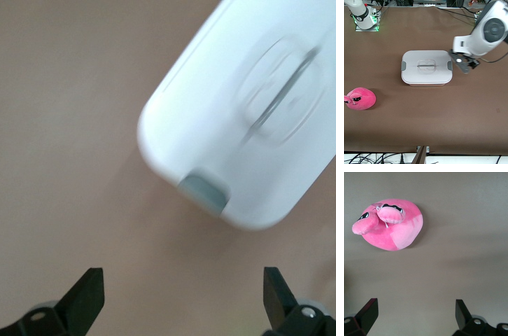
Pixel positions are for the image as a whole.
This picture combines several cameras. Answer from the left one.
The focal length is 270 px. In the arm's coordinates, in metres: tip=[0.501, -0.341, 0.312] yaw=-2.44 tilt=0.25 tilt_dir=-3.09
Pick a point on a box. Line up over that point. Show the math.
Box: pixel (276, 105)
Where the gripper would land: (158, 165)
Error right in the image ≈ 0.145 m
Error up in the image ≈ 0.097 m
Image right, in the arm's axes = (cos(yaw), sin(yaw)) = (cos(-2.44), sin(-2.44)) = (-0.764, -0.645)
Image up, in the arm's axes = (-sin(yaw), cos(yaw)) = (0.645, -0.764)
Move = error right * image right + error up * image up = 0.145 * (-0.764, -0.645) + 0.097 * (0.645, -0.764) = (-0.048, -0.168) m
Target = tip + move = (0.501, -0.341) + (-0.048, -0.168) = (0.453, -0.509) m
Distance to move = sqrt((-0.048)^2 + (-0.168)^2) = 0.175 m
Lined up before the move (within 0.02 m)? 0.175 >= 0.02, so no
